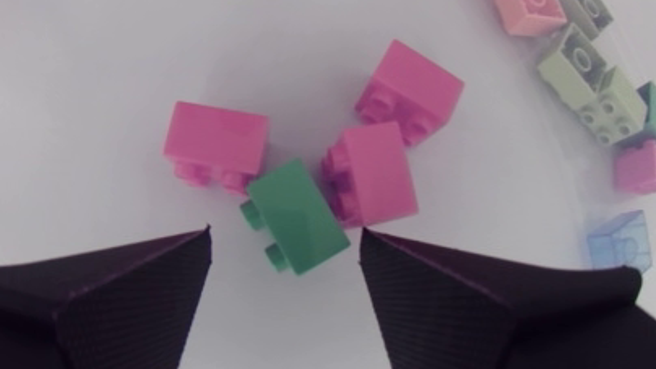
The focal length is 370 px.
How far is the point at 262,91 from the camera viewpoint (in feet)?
0.482

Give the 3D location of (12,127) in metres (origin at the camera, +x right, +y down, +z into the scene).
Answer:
(-0.148, -0.022, 0.126)

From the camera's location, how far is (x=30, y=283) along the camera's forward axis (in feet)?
0.147

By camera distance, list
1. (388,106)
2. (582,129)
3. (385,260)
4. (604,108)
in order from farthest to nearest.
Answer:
1. (582,129)
2. (604,108)
3. (388,106)
4. (385,260)

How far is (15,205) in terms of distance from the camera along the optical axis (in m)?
0.122

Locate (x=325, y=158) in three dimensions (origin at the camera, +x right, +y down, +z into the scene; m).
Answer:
(-0.001, -0.009, 0.134)

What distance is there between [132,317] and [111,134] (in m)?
0.100

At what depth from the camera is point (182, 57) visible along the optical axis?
14.4cm

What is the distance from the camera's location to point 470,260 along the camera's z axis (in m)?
0.074

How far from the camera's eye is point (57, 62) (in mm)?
135

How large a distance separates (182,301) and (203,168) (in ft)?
0.144

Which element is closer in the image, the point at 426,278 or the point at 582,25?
the point at 426,278

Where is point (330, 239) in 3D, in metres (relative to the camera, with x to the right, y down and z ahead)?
(0.001, 0.017, 0.111)

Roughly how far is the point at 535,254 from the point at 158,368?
15.9 centimetres

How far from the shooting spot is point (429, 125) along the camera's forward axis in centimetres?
13.0

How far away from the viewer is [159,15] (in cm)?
14.6

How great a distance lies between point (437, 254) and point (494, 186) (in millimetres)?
91

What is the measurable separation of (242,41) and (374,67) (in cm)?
5.9

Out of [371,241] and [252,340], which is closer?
[371,241]

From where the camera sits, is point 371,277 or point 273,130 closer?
point 371,277

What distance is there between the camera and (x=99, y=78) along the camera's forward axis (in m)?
0.137

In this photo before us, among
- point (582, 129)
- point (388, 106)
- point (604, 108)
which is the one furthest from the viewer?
point (582, 129)

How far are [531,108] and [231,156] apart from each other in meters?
0.149
